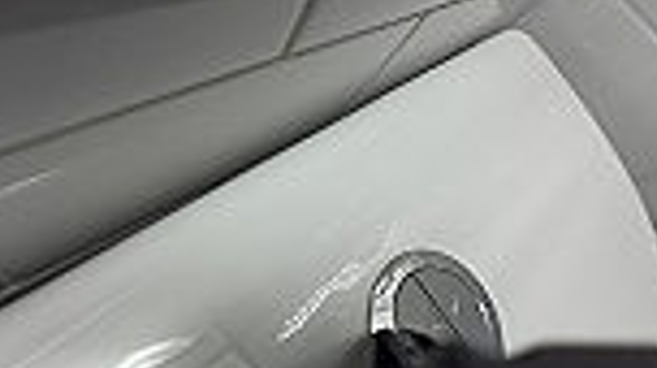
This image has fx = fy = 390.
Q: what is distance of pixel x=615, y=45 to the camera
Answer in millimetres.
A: about 292 millimetres
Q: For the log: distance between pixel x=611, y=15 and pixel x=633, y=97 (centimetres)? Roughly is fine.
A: about 6 centimetres
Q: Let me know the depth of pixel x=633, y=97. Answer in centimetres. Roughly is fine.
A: about 29 centimetres
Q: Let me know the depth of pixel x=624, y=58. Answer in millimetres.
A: about 289 millimetres
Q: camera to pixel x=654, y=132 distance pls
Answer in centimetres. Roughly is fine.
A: about 28 centimetres
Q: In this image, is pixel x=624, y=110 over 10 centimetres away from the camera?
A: yes
